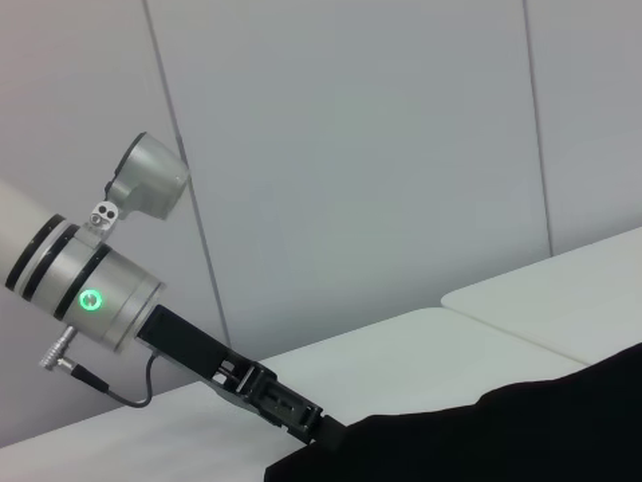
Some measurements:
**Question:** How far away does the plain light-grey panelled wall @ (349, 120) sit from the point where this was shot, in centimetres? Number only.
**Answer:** 85

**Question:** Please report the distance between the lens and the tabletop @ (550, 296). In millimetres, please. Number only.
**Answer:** 822

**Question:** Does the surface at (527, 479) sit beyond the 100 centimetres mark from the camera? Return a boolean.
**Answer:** false

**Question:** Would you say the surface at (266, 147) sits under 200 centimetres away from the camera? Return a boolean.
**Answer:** true

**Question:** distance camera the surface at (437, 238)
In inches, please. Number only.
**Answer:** 36

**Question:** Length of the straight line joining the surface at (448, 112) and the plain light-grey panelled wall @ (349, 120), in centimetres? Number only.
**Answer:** 12

